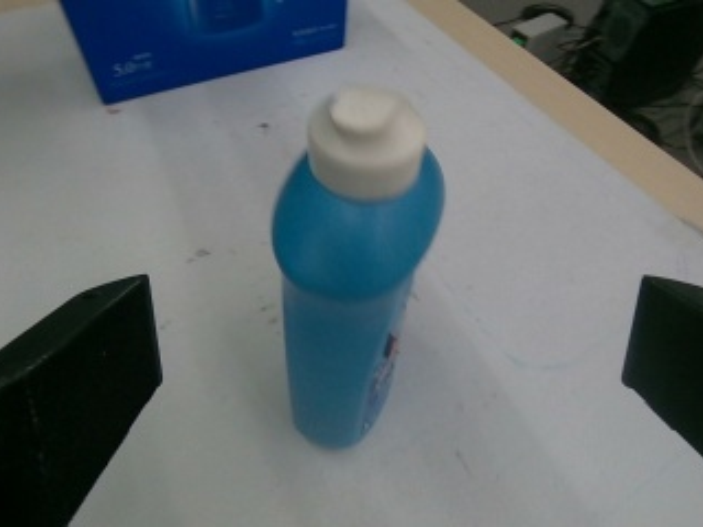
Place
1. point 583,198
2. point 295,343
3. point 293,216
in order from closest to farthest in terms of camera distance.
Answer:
point 293,216
point 295,343
point 583,198

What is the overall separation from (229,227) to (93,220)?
98 mm

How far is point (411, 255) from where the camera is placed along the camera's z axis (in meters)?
0.14

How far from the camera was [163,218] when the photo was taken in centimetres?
34.3

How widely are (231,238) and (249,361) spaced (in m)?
0.10

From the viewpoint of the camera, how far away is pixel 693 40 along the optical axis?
4.437ft

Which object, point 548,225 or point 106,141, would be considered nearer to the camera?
point 548,225

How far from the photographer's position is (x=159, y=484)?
23.7 cm

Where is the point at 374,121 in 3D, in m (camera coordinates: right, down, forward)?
(0.005, -0.033, 0.112)

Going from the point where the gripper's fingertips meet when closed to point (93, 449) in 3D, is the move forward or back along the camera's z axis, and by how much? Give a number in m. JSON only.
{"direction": "back", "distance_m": 0.040}

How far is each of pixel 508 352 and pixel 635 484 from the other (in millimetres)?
93

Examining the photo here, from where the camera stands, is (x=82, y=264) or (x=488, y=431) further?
(x=82, y=264)

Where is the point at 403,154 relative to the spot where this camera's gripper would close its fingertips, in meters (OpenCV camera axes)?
(0.005, -0.035, 0.005)

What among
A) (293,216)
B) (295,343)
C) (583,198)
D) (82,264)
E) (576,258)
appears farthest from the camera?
(583,198)

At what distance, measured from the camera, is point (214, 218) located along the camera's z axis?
34.5cm

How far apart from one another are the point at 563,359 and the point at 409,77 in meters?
0.31

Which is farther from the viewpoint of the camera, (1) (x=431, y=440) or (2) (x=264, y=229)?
(2) (x=264, y=229)

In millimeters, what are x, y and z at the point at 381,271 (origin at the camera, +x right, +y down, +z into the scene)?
(8, 2, 132)

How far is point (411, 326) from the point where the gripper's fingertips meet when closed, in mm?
194

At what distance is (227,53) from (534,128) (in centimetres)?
28.9

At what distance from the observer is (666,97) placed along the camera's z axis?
59.33 inches

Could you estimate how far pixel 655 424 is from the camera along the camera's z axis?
0.898 ft

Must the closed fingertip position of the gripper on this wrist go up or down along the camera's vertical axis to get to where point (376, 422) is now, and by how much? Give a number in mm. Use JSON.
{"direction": "down", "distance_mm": 80}

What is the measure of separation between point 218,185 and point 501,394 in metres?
0.25

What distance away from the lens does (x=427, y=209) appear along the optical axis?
5.38 inches

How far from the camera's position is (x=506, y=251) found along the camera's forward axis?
343 mm

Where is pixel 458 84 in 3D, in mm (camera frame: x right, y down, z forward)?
(104, -175, 467)
